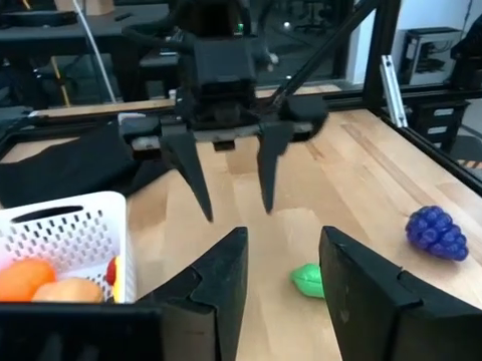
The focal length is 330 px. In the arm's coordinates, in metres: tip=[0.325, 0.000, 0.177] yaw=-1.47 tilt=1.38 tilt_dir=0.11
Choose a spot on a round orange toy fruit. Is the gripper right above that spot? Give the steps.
Round orange toy fruit: pixel (14, 284)
Spot straight below the gripper: below the image
Error right in the image ≈ -0.227 m
Error up in the image ≈ 0.112 m
Image right, in the arm's axes = (cos(yaw), sin(yaw)) = (cos(-1.47), sin(-1.47)) = (0.101, -0.995)
Image up, in the arm's axes = (-sin(yaw), cos(yaw)) = (0.995, 0.101)
Move = error right · image right + error up · image up = -0.227 · (0.101, -0.995) + 0.112 · (0.995, 0.101) = (0.089, 0.237) m
Goal = tip + move = (0.325, 0.000) + (0.089, 0.237) = (0.414, 0.237) m
Distance to move = √(0.089² + 0.237²) = 0.253 m
Lined up (within 0.02 m)? 0.253 ≥ 0.02, so no
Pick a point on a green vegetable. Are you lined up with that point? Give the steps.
Green vegetable: pixel (306, 275)
Spot straight below the gripper: below the image
Error right in the image ≈ 0.034 m
Error up in the image ≈ 0.134 m
Image right, in the arm's axes = (cos(yaw), sin(yaw)) = (cos(-1.47), sin(-1.47)) = (0.101, -0.995)
Image up, in the arm's axes = (-sin(yaw), cos(yaw)) = (0.995, 0.101)
Move = error right · image right + error up · image up = 0.034 · (0.101, -0.995) + 0.134 · (0.995, 0.101) = (0.137, -0.020) m
Goal = tip + move = (0.325, 0.000) + (0.137, -0.020) = (0.462, -0.020) m
Distance to move = √(0.137² + (-0.020)²) = 0.138 m
Lined up (within 0.02 m)? 0.138 ≥ 0.02, so no
